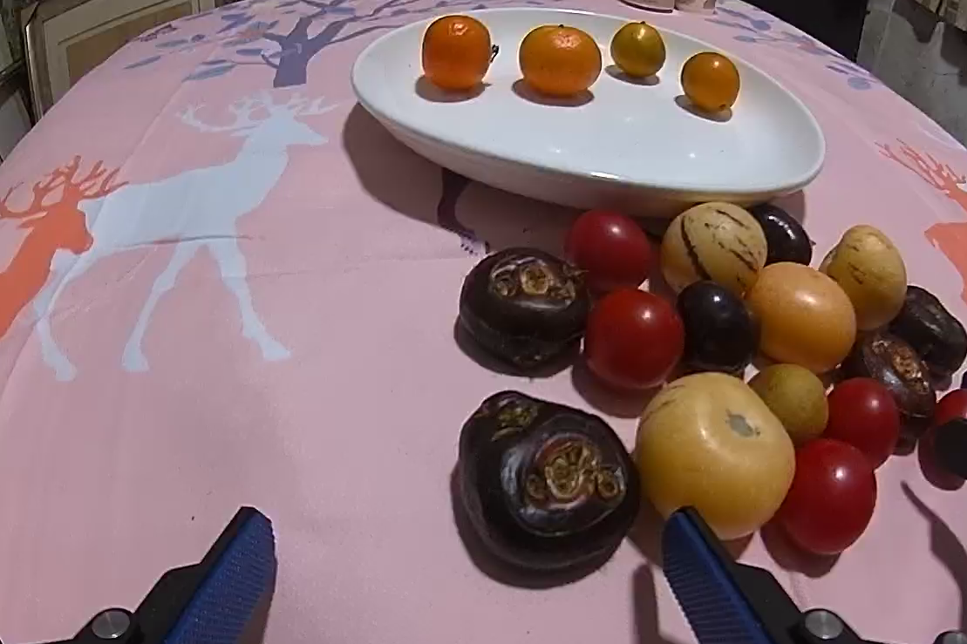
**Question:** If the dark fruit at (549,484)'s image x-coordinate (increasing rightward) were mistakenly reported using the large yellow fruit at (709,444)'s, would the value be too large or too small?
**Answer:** Too large

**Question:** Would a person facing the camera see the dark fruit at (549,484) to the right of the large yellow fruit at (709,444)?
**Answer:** Yes

